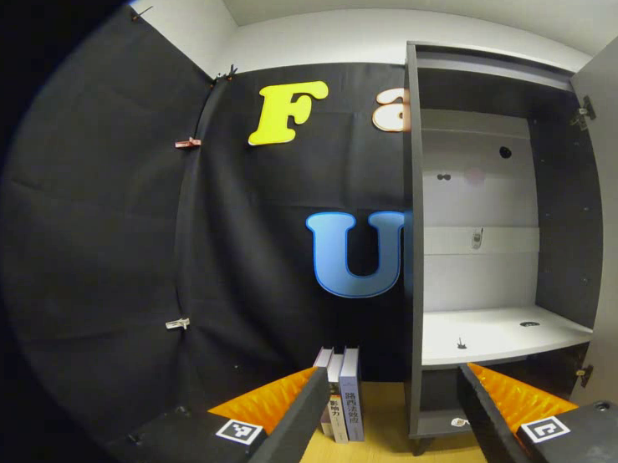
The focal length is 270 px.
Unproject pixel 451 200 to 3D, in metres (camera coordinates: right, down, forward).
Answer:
(0.335, -0.090, 0.570)

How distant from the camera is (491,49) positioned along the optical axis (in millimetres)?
310

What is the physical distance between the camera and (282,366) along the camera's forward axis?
84.8cm

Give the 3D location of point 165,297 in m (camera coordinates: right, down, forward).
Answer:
(-0.510, 0.238, 0.802)

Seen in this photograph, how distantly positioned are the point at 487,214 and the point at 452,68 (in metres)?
0.403

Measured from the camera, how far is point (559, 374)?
11.57 inches

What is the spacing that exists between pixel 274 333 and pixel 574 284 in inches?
34.53

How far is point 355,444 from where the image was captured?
0.445 meters

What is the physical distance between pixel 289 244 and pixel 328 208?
0.580ft

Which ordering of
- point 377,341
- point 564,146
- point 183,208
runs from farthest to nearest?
point 183,208, point 377,341, point 564,146

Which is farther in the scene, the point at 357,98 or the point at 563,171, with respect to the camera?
the point at 357,98

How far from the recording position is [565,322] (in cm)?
32.6

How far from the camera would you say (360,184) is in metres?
0.813

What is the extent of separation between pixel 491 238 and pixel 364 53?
98.1 centimetres

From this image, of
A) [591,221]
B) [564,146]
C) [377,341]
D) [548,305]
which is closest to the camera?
[591,221]

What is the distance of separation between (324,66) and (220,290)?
103.4 centimetres

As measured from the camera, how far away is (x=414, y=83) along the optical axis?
0.345 meters

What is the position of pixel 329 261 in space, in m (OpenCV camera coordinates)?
(0.060, 0.102, 0.809)

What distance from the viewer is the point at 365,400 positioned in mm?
639

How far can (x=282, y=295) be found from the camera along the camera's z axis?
848 mm

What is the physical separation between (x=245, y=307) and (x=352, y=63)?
111.8 centimetres

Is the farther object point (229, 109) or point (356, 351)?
point (229, 109)

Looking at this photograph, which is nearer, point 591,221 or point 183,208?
point 591,221
